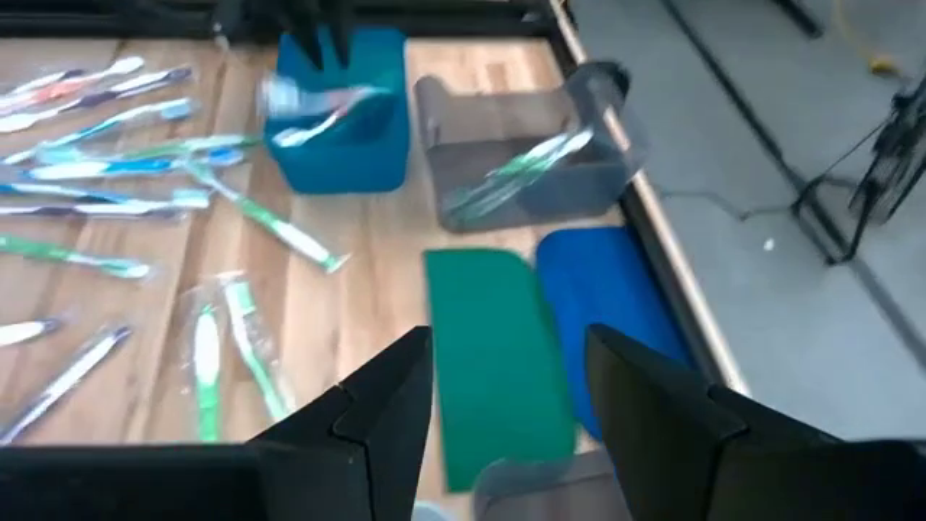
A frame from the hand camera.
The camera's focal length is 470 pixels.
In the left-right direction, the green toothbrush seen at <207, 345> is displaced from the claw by 21.4 cm left.
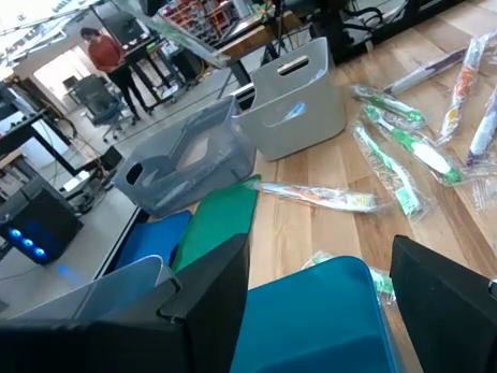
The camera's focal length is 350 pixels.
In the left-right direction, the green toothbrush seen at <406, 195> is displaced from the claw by 9.0 cm right.
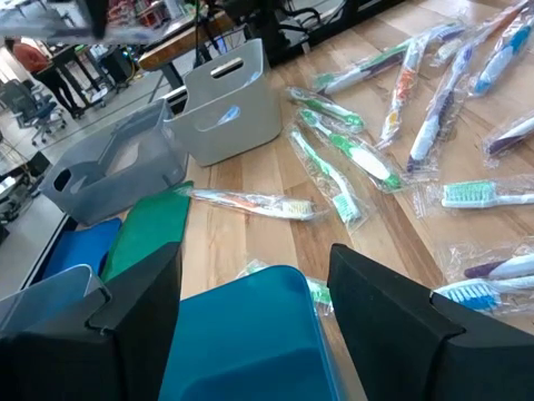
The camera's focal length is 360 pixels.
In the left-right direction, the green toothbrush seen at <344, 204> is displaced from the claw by 8.9 cm right.
